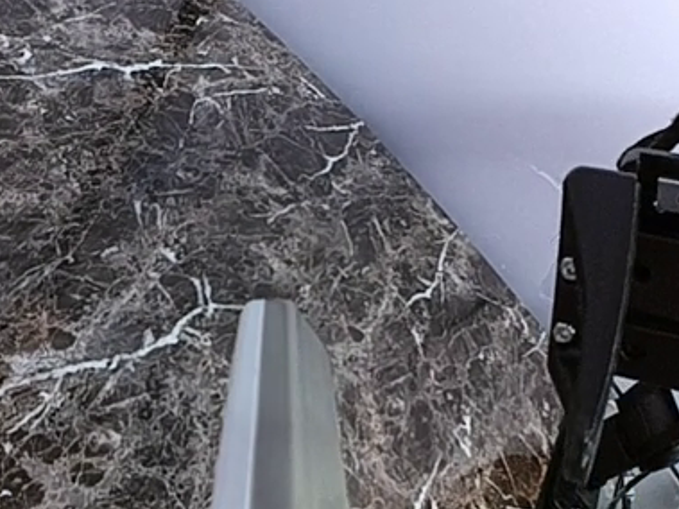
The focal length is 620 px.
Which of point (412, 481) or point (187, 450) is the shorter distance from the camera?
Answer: Point (187, 450).
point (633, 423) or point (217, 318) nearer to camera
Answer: Point (217, 318).
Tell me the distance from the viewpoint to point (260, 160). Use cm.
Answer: Roughly 57.1 centimetres.
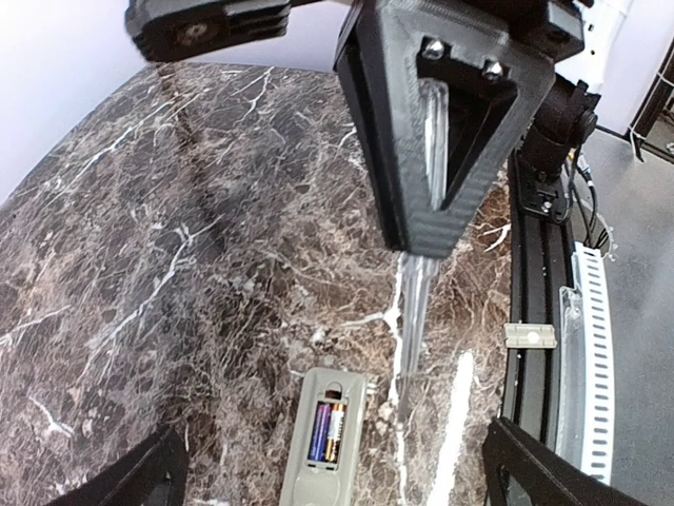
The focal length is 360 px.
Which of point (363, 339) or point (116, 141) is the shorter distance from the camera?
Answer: Point (363, 339).
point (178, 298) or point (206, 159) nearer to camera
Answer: Point (178, 298).
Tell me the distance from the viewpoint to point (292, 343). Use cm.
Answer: Roughly 29.8 centimetres.
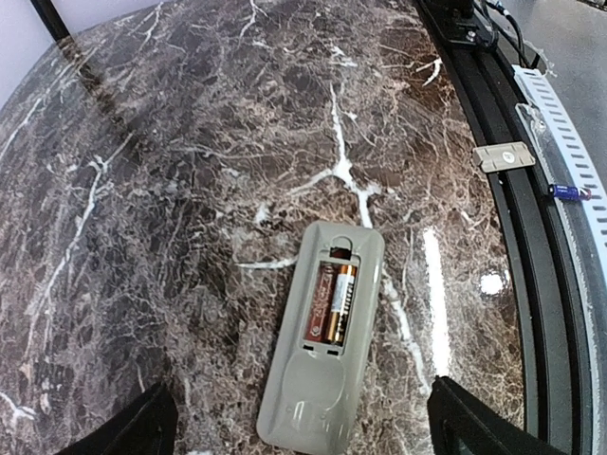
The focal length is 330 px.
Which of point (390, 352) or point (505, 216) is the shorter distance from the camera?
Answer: Point (390, 352).
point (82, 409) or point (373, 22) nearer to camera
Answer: Point (82, 409).
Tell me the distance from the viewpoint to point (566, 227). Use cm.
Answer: Roughly 18.5 centimetres.
